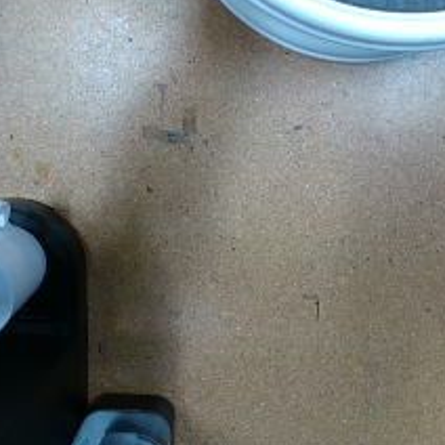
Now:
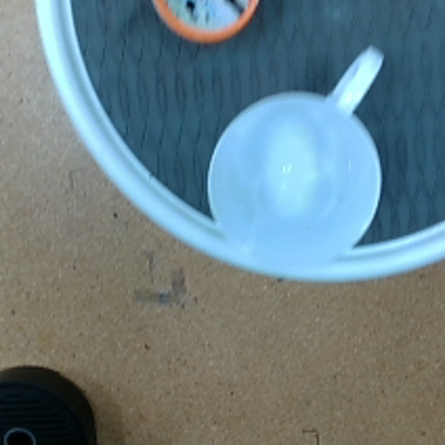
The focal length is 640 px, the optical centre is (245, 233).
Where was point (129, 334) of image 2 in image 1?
[131, 174]
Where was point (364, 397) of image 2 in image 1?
[370, 265]
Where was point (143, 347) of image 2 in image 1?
[145, 189]
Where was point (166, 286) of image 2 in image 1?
[177, 124]
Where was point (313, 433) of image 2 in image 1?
[314, 300]
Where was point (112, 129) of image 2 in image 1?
out of view
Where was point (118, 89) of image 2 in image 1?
out of view
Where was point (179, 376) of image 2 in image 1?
[180, 225]
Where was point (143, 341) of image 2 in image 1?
[146, 182]
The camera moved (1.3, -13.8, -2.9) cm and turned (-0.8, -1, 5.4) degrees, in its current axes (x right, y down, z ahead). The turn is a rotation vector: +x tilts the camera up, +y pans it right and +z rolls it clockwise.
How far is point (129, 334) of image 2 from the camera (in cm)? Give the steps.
Same point in image 1: (131, 174)
Lens distortion: small
With the camera's turn undone = (131, 174) rotated by (0.8, 1, -5.4) degrees = (137, 176)
Disparity in y = 176 - 334 = -158 px
Pixels from centre = 176 - 233 = -57 px
Depth = (focal length × move down - pixels from centre × move ahead) / disparity = (640 × (-13.8) - (-57) × (-2.9)) / (-158) = (-8832 - 165.3) / (-158) = -8997.3 / (-158) = 56.9 cm
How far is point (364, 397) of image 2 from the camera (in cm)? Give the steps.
Same point in image 1: (370, 265)
Lens distortion: small
With the camera's turn undone = (370, 265) rotated by (0.8, 1, -5.4) degrees = (384, 244)
Disparity in y = 244 - 397 = -153 px
Pixels from centre = 244 - 233 = 11 px
Depth = (focal length × move down - pixels from centre × move ahead) / disparity = (640 × (-13.8) - 11 × (-2.9)) / (-153) = (-8832 - (-31.9)) / (-153) = -8800.1 / (-153) = 57.5 cm
